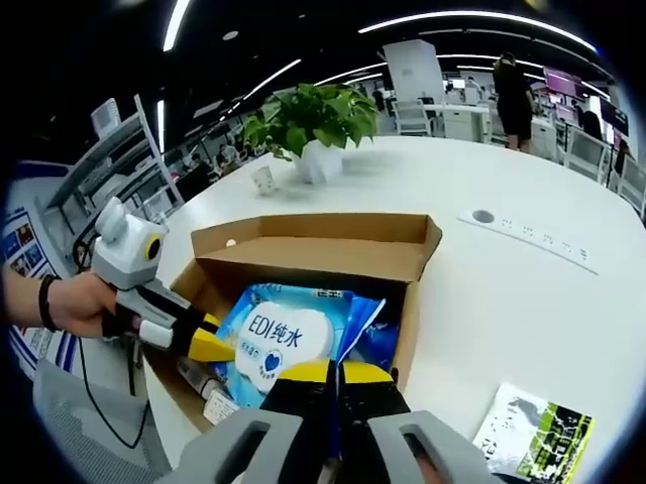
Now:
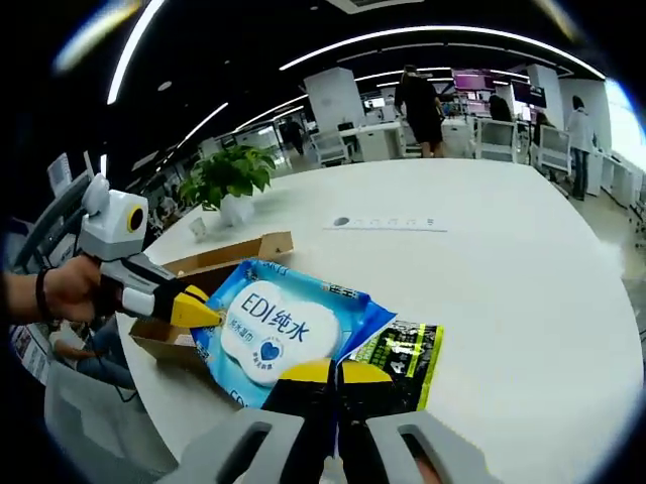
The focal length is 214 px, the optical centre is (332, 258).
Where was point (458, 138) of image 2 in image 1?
[545, 140]
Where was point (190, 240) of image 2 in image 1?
[251, 192]
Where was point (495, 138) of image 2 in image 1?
[585, 153]
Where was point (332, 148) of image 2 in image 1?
[414, 120]
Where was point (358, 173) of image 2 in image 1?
[473, 153]
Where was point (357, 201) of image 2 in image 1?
[490, 190]
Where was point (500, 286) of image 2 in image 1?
out of view
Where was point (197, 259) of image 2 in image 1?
[259, 223]
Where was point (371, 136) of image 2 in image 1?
[457, 116]
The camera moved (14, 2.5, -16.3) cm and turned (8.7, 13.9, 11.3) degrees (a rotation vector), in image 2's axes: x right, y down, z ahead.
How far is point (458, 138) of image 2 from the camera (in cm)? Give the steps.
Same point in image 1: (545, 140)
Lens distortion: too large to triangulate
Depth by eye ≈ 211.6 cm
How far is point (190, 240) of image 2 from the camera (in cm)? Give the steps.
Same point in image 1: (251, 192)
Lens distortion: too large to triangulate
Depth by eye ≈ 83.3 cm
